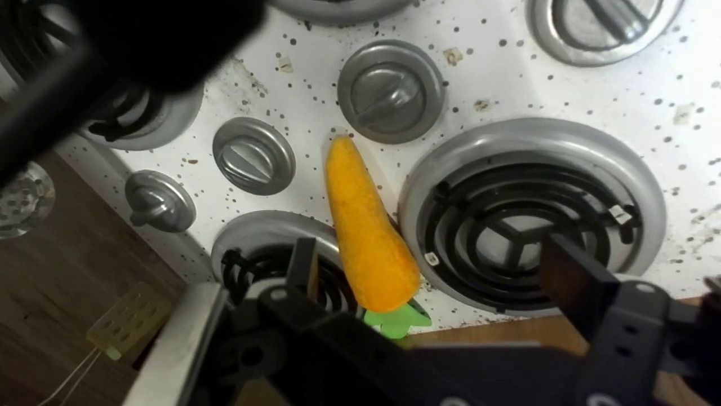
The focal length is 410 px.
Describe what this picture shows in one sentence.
An orange, carrot-shaped object lies on a white, dark-speckled toy-like stovetop with silver knobs and black coil burners, with parts of a dark gripper in view.
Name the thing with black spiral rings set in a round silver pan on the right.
A stove burner coil
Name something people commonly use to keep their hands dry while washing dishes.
Rubber gloves
Give the depth of the carrot plush at (369, 237) relative to the camera. No need to be exact. Spell it out.
Twenty-four centimetres.
What depth does the camera see the spot at (379, 273) at? No need to be exact. Spell it out.
Twenty-four centimetres.
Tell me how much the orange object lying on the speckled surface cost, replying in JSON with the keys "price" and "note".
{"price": null, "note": "The photo doesn't show what it cost."}
